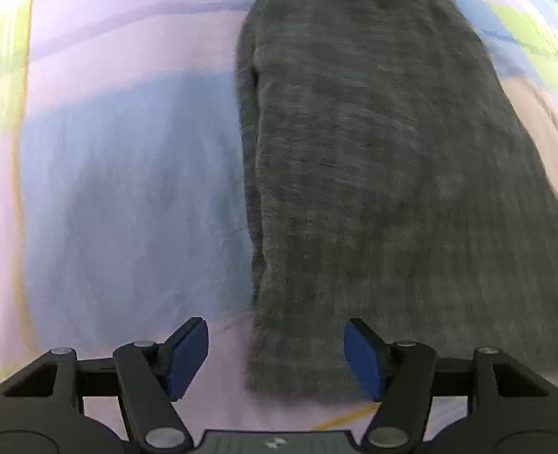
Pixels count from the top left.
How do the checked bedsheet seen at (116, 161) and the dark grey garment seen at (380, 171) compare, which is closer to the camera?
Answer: Pretty sure it's the checked bedsheet.
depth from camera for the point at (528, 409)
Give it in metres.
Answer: Approximately 0.059 m.
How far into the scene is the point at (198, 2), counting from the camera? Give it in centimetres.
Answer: That's 22.1 cm.
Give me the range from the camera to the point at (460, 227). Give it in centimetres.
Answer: That's 20.5 cm.
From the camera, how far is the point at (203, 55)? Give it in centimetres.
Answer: Around 20.2 cm.
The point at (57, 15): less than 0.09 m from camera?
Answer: No.
